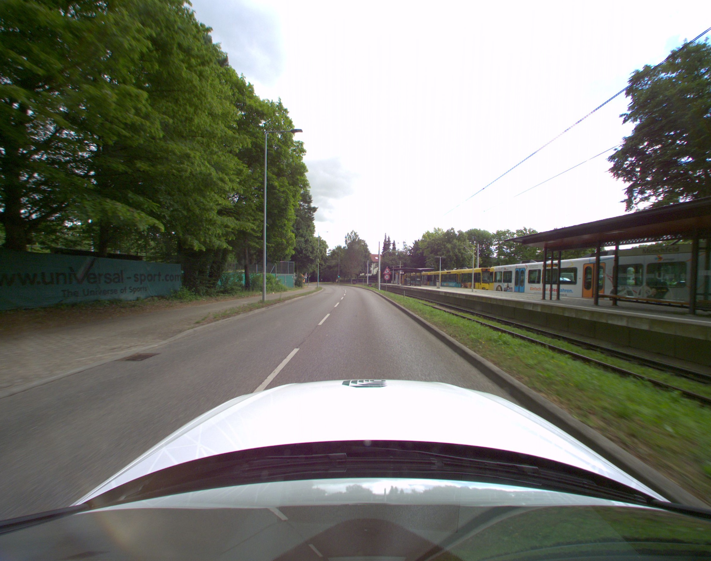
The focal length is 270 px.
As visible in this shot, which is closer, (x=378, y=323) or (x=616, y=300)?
(x=378, y=323)

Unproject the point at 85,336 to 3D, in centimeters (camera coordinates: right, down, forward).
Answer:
(-697, 144, 675)

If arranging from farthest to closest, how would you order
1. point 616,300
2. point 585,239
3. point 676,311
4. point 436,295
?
point 436,295 → point 616,300 → point 585,239 → point 676,311

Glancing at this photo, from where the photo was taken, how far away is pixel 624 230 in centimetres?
952

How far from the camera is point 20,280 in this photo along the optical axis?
27.7 ft

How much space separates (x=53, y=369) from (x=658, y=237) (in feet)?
54.6

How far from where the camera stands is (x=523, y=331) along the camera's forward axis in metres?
10.6

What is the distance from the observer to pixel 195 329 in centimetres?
777

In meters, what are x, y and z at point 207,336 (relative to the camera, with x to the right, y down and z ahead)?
(-4.23, 1.56, 7.34)

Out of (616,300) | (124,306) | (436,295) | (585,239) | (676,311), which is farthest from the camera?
(436,295)

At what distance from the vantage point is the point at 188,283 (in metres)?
20.4

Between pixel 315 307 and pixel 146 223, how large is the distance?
8.81 meters

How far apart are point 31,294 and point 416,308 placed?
1366cm

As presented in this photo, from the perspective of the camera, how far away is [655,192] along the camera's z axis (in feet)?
56.8

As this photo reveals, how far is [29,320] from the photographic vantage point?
7613 millimetres

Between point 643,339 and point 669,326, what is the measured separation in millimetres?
1524

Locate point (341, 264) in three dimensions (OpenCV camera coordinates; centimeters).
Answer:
(-510, -374, 7149)

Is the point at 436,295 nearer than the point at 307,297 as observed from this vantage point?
No

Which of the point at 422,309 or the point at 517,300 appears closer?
the point at 422,309

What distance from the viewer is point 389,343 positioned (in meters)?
6.28

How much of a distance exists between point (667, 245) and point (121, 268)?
21.9m

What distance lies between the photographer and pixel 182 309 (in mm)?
11845

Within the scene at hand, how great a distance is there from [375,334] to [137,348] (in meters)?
5.60
